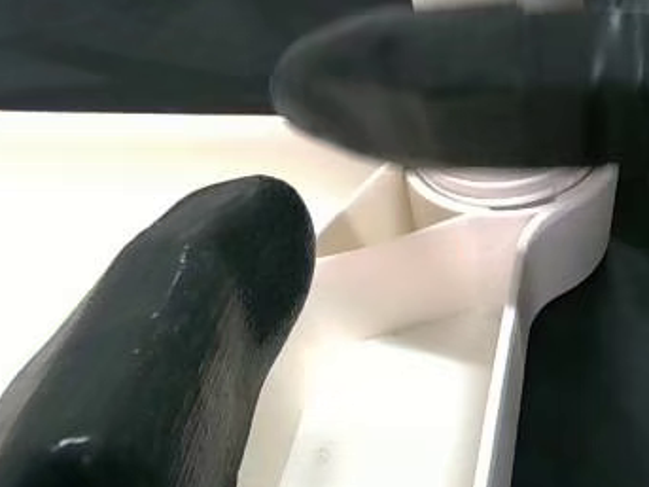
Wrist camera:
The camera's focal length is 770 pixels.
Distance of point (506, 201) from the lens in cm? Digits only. 16.7
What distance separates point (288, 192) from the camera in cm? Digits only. 9.9
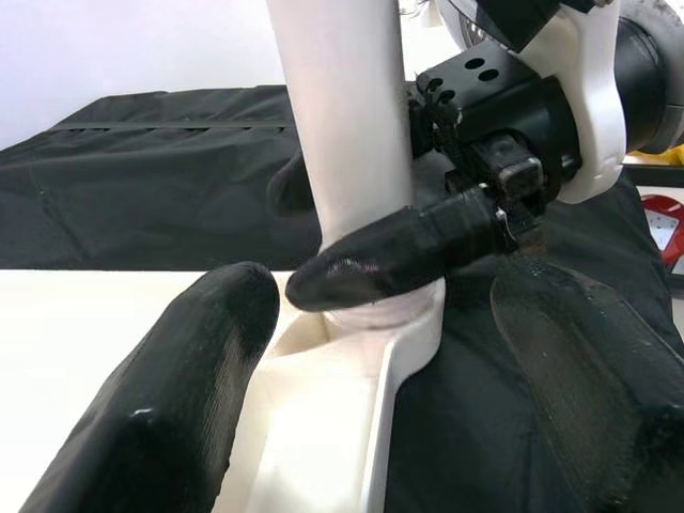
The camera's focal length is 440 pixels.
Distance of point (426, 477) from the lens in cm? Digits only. 15.2
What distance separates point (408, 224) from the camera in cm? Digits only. 12.7
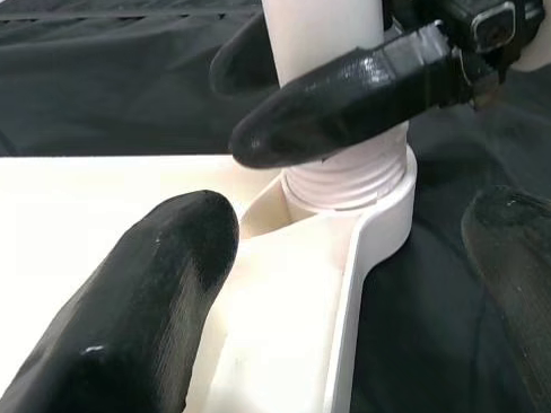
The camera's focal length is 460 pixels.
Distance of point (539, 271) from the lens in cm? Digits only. 6.9
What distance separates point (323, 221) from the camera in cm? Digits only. 17.3
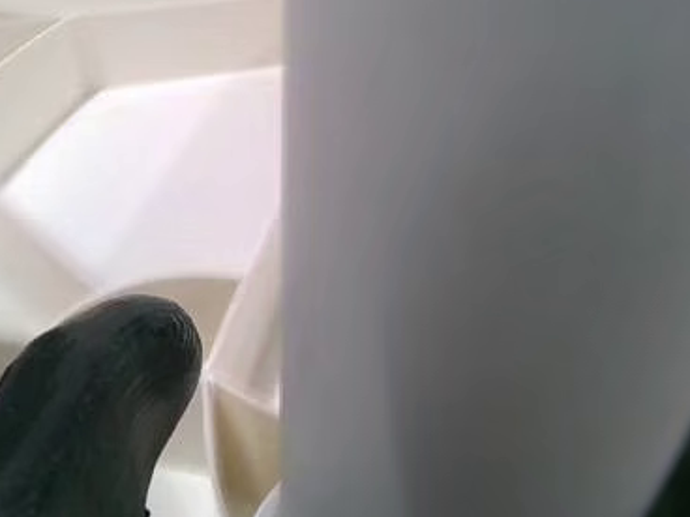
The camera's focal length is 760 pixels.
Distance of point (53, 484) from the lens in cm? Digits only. 6.3
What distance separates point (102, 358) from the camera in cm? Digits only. 7.6
